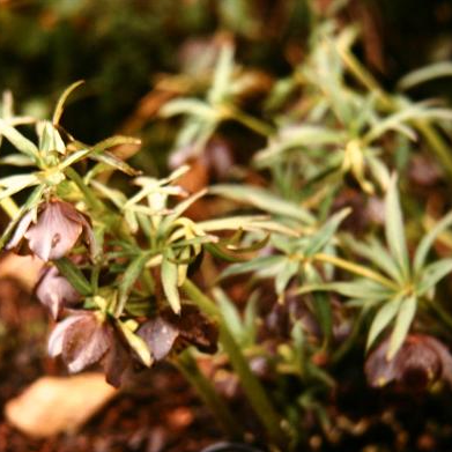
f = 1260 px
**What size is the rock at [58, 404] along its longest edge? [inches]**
It comes to about 2.8 in.

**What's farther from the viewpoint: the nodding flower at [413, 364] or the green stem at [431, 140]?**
The green stem sits farther back.

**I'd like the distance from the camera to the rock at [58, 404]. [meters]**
Roughly 0.798 m.

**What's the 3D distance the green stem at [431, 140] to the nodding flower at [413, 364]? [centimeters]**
The distance is about 16.4 cm.

